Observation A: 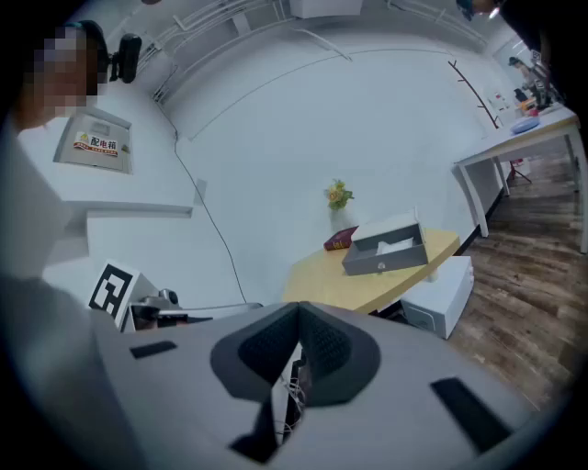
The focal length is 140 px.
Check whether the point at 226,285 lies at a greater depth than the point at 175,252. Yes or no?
yes

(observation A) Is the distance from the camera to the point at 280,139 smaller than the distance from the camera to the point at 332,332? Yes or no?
no

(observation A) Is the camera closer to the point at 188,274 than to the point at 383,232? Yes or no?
no

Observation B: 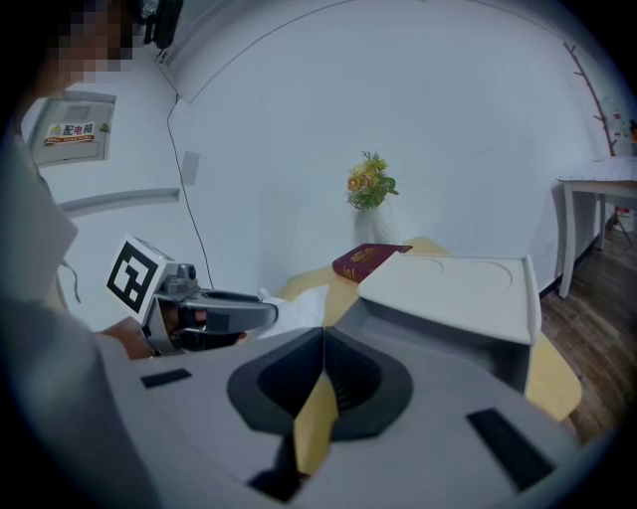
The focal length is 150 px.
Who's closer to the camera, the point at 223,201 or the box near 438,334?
the box near 438,334

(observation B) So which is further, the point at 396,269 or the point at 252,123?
the point at 252,123

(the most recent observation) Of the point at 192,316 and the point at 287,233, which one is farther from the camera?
the point at 287,233

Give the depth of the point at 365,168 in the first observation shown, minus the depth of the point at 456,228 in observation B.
33.5 centimeters

